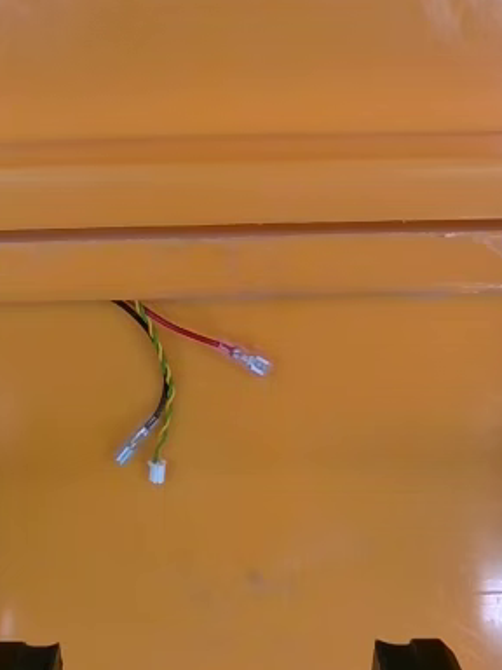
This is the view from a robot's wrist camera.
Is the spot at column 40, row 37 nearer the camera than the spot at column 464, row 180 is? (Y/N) N
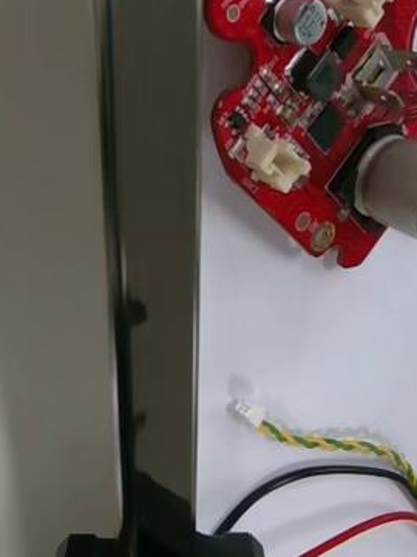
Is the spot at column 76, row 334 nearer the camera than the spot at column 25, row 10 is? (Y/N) N
